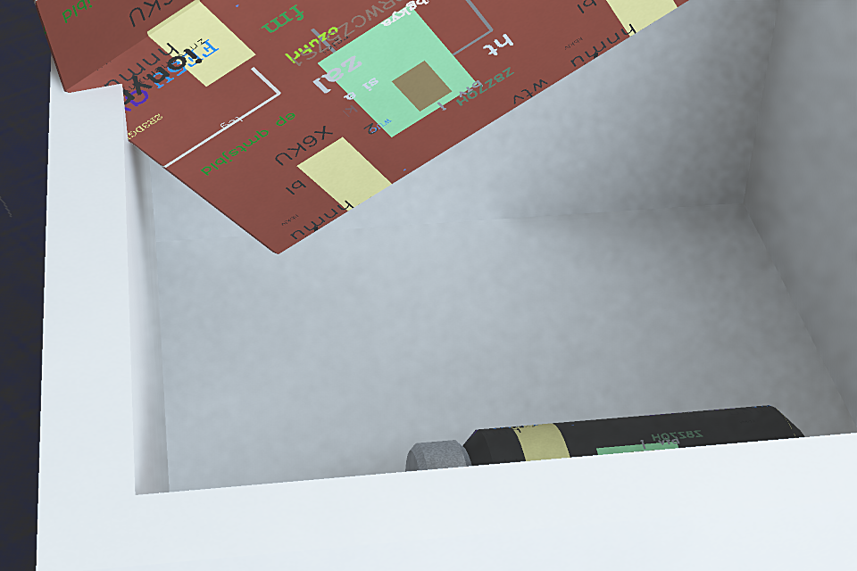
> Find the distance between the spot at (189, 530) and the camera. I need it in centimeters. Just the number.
24.8
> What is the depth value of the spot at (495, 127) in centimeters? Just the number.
65.1
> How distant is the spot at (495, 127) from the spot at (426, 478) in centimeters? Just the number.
40.4
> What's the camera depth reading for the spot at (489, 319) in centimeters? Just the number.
62.9
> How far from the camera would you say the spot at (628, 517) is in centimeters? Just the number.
25.3
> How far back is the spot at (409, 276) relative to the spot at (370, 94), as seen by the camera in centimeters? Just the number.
27.6
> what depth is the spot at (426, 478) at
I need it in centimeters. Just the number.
25.8
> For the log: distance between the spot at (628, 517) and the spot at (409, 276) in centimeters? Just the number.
39.9
